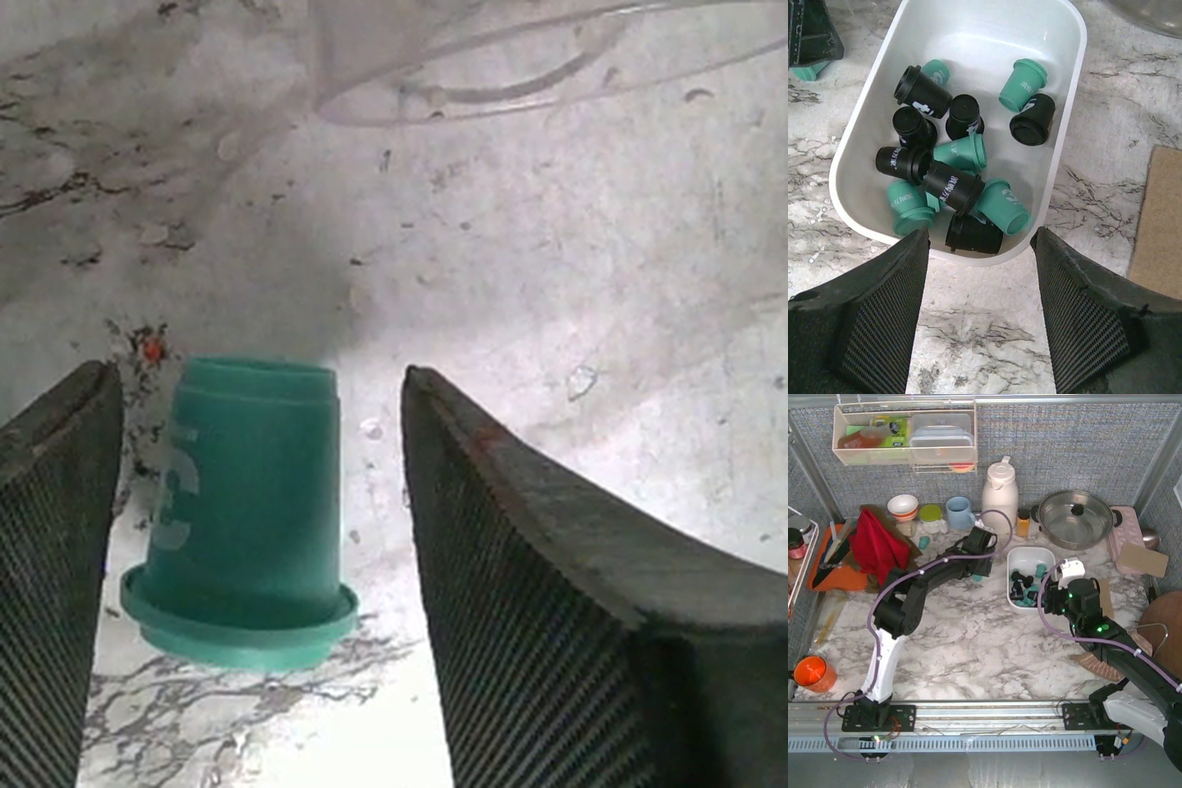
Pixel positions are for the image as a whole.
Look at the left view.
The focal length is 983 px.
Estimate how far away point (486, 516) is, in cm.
9.3
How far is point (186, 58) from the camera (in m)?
0.157
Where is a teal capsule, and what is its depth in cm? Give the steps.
Pixel: (243, 514)
Endpoints: (232, 665), (260, 361)
Size in the image = sqrt((260 - 232)^2 + (665 - 361)^2) = 305 px
Actual size: about 4.2 cm
Depth = focal length * actual size / size in the image = 983 * 4.2 / 305 = 13.5 cm
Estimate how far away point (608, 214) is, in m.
0.160
